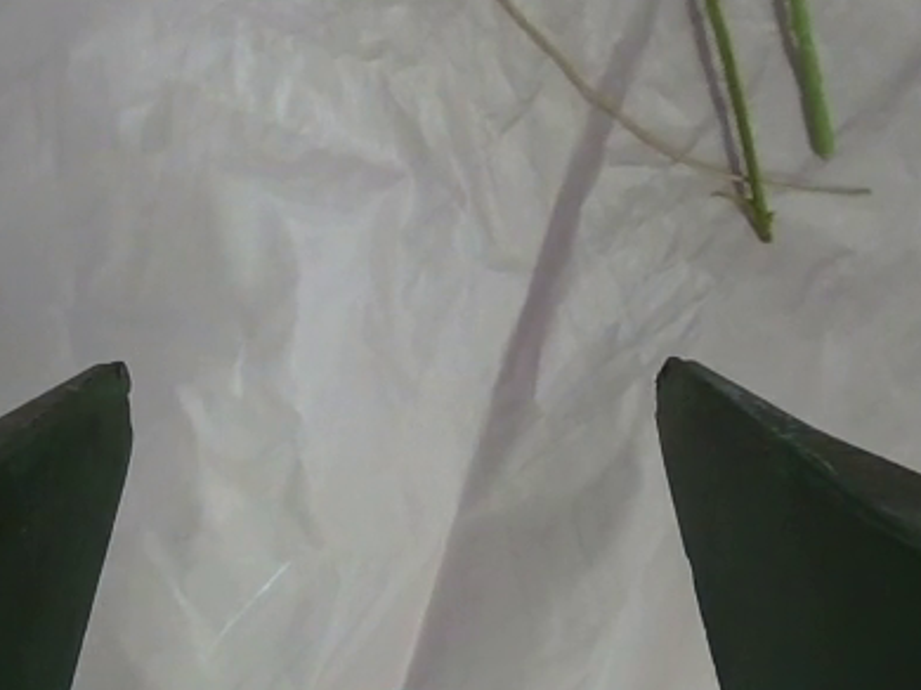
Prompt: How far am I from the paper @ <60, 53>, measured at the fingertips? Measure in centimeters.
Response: 11.9

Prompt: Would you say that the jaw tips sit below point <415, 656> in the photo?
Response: no

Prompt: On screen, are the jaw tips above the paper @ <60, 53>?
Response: no

